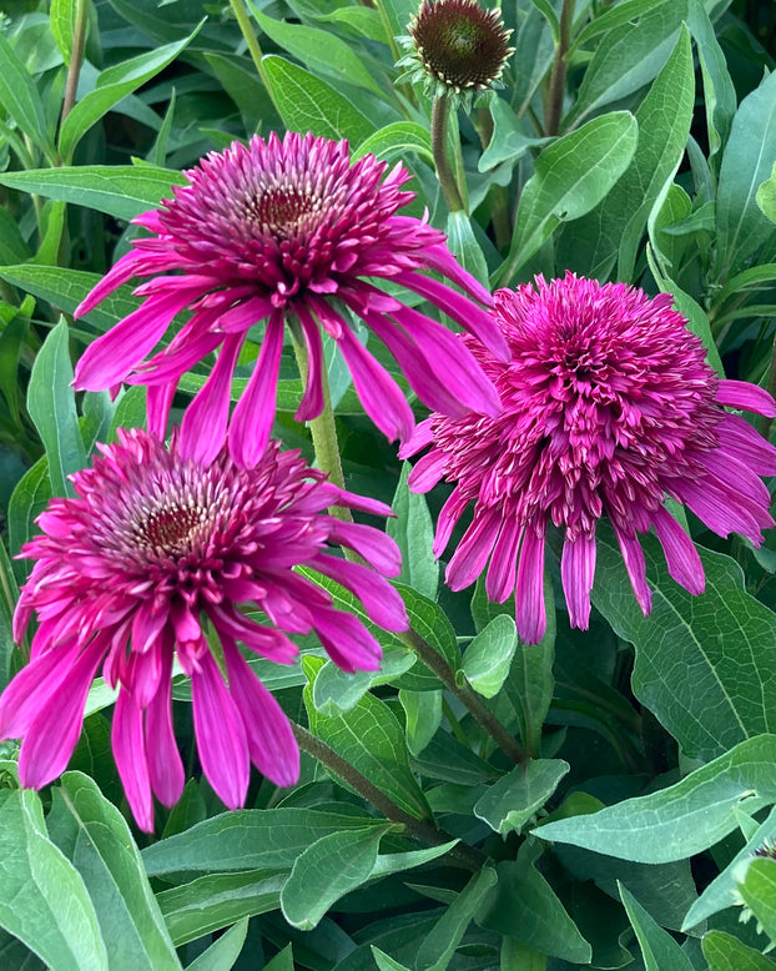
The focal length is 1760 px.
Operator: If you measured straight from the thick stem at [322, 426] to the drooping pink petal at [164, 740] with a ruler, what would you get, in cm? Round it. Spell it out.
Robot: eight centimetres
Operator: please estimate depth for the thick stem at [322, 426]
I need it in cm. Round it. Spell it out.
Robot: forty centimetres
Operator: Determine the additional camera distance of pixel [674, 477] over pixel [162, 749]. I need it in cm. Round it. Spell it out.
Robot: seven centimetres
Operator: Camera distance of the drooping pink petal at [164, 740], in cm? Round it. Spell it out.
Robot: thirty-seven centimetres
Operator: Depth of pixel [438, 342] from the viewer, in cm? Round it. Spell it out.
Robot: thirty-eight centimetres
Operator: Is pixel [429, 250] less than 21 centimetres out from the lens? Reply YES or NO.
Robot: NO
